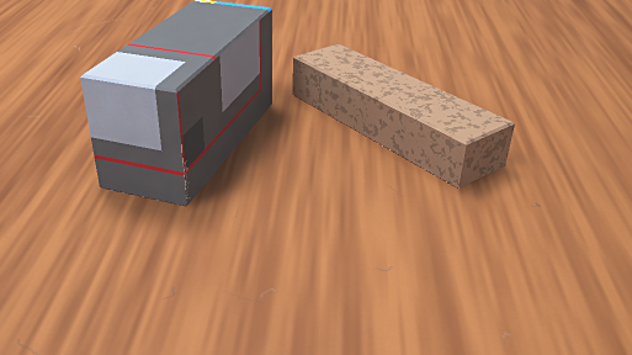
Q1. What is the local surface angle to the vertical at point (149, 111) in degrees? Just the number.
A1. 0

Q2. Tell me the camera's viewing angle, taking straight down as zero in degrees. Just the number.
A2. 58

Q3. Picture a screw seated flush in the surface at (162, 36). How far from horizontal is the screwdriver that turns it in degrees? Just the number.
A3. 90

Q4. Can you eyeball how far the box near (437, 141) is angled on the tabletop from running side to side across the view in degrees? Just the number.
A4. 51

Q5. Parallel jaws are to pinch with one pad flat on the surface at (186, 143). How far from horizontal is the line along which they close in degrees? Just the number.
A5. 1

